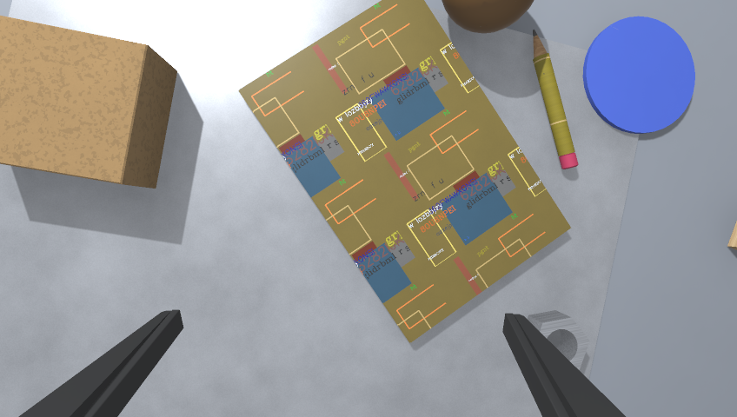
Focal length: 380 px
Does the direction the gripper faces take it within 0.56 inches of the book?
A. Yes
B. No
B
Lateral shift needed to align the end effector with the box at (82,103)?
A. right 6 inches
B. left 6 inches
B
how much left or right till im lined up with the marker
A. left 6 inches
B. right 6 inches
B
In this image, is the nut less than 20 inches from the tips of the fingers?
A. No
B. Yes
B
